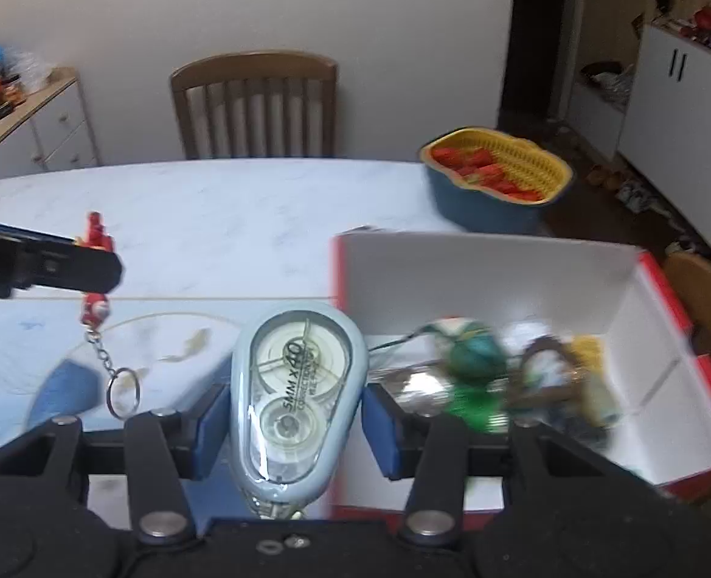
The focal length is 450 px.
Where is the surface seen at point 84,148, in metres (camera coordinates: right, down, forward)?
(-0.827, -0.444, 1.177)

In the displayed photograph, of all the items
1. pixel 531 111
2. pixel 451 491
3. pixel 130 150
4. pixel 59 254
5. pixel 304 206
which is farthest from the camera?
pixel 531 111

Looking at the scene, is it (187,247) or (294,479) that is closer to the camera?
(294,479)

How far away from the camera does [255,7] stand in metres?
1.052

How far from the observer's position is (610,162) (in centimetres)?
239.9

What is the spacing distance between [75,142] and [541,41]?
9.457 ft

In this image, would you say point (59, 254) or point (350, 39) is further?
point (350, 39)

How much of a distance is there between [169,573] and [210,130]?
1.317 meters

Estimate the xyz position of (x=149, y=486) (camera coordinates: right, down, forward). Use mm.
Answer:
(-32, 32, 62)

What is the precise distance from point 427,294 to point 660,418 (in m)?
0.238

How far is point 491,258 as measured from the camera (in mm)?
363

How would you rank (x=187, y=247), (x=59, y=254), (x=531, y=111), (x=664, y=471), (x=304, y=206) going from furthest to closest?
(x=531, y=111)
(x=304, y=206)
(x=187, y=247)
(x=664, y=471)
(x=59, y=254)

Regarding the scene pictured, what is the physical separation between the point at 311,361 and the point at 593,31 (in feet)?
10.722

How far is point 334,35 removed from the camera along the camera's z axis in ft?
3.727

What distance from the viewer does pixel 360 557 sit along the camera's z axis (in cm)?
5.1

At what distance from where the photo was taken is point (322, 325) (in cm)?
15.9

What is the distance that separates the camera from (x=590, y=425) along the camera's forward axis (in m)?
0.303

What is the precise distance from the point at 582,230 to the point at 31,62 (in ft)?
7.533

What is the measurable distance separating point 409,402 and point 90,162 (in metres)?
1.350

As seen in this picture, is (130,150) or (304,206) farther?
(130,150)

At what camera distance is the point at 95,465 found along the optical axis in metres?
0.077

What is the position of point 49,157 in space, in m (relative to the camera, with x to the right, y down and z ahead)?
(-0.802, -0.355, 0.969)

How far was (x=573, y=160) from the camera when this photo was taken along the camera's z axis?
254.2 cm
